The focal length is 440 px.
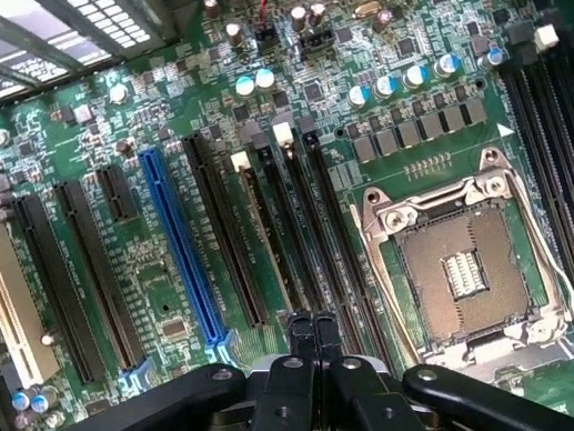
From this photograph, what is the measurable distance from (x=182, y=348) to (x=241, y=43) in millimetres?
142

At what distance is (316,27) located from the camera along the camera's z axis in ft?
0.631

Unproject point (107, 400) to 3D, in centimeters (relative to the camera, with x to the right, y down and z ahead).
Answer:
(-8.5, 8.7, 20.5)

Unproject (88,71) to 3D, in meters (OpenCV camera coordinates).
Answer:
(-0.089, -0.065, 0.192)

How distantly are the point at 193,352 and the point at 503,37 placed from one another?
200 mm

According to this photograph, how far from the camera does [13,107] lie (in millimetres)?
194

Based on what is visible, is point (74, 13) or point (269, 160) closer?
point (74, 13)

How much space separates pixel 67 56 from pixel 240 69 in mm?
71

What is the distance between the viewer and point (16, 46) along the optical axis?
0.149 metres

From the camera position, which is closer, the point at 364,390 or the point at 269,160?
the point at 364,390

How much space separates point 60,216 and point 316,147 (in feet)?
0.399

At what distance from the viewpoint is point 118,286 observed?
20.0cm

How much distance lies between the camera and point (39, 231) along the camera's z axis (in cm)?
19.0

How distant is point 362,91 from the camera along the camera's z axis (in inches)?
7.33

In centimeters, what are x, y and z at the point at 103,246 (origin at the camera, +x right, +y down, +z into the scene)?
(-8.5, 1.4, 20.0)

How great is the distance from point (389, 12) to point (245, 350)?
0.530ft

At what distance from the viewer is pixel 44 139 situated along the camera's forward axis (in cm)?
19.6

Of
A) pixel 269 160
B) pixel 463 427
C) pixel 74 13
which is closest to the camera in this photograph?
pixel 463 427

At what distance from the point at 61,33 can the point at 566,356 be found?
0.781 ft

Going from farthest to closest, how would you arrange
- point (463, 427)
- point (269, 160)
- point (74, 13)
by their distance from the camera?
point (269, 160), point (74, 13), point (463, 427)

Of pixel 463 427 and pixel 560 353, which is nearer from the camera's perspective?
pixel 463 427

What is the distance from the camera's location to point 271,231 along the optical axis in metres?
0.197

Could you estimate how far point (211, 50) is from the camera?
7.60 inches
